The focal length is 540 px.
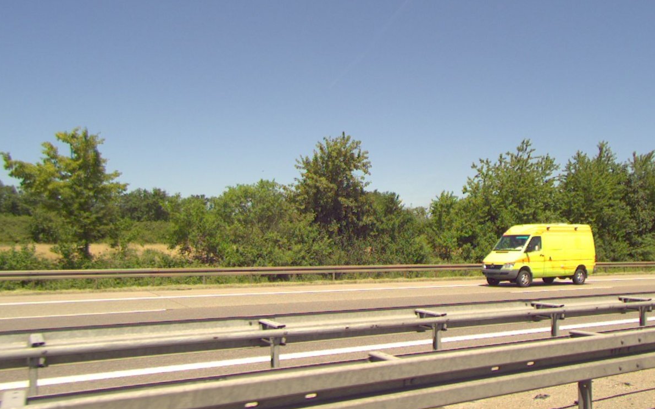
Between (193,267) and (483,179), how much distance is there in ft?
64.5

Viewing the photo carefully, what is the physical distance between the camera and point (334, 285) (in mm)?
20274

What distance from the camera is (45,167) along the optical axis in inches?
878

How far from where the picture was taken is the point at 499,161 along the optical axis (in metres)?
35.6

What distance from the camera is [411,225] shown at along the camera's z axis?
31.4m

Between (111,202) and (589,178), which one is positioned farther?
(589,178)

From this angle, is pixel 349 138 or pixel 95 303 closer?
pixel 95 303

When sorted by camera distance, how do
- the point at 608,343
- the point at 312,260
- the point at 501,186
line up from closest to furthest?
the point at 608,343, the point at 312,260, the point at 501,186

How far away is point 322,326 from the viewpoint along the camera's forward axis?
210 inches

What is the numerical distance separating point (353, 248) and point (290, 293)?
12.2 meters

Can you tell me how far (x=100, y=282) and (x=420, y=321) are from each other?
18692 millimetres

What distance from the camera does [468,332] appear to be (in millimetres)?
8847

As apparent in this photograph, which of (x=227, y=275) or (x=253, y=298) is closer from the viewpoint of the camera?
(x=253, y=298)

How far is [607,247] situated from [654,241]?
2114 cm

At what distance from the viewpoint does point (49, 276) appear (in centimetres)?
2146

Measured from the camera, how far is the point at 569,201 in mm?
38647

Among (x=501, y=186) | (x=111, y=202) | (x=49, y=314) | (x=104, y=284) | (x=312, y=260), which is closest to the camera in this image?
(x=49, y=314)

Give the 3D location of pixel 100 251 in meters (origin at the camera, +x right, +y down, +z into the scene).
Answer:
(-9.69, 1.97, 23.59)

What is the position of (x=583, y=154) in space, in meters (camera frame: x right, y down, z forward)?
(19.59, -3.69, 40.65)

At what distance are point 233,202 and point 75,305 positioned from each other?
13.7m

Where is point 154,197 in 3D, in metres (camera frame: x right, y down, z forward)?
(-8.14, -0.31, 25.90)

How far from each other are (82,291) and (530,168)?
2966cm

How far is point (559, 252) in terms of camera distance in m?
22.9
